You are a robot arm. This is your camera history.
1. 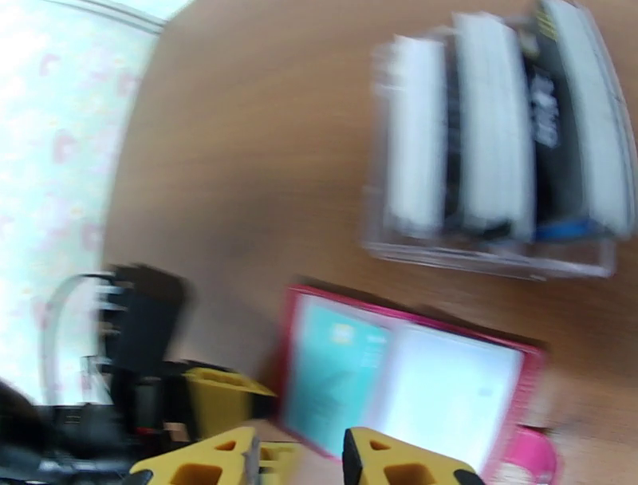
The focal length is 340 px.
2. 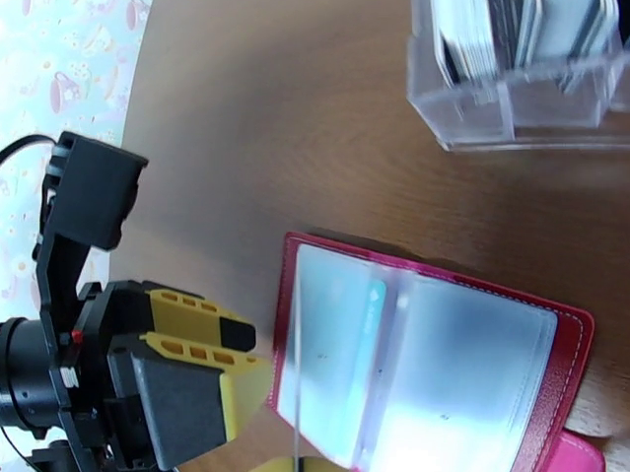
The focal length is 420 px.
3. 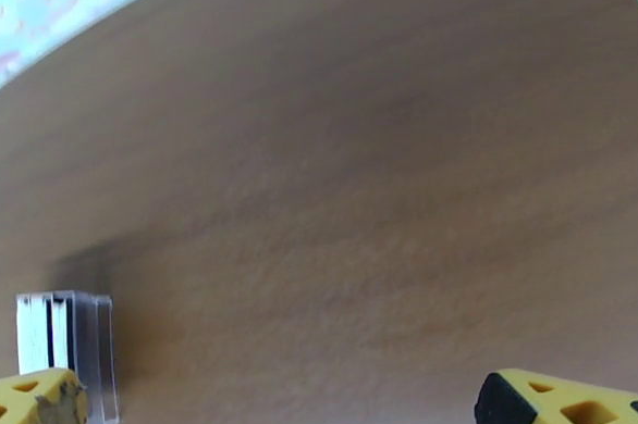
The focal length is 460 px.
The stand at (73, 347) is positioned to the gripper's left.
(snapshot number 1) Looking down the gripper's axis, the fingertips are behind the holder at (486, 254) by 3.0 in.
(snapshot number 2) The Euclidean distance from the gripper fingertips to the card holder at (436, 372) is 3.0 in.
